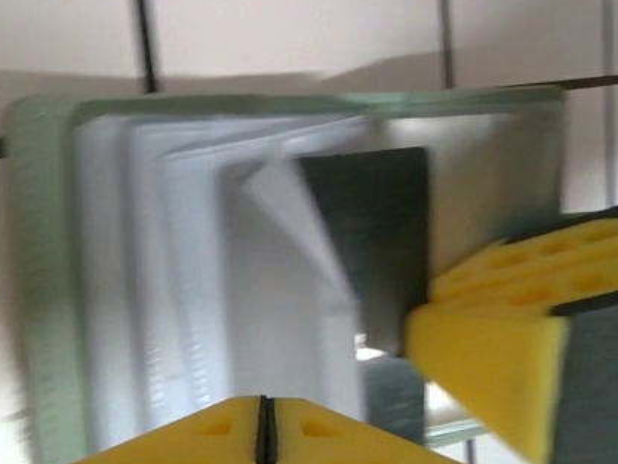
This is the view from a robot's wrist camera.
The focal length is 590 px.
Q: Tell me the distance from the viewpoint to the surface at column 234, row 165. Give it in millimetres. Leave out the unit.
A: 124
Q: For this image, is the surface at column 51, row 257 less than 60 millimeters away from the camera? Reply YES or NO.
A: NO
Q: In this picture, how far from the camera is the surface at column 466, row 40 (millimetres)? Leave out the unit.
A: 188
Q: Say the depth of the surface at column 215, row 17. Give it in millimetres. Leave out the unit.
A: 133
Q: Find which of the surface at column 473, row 123 and the surface at column 45, row 33 lies farther from the camera.
A: surface at column 473, row 123
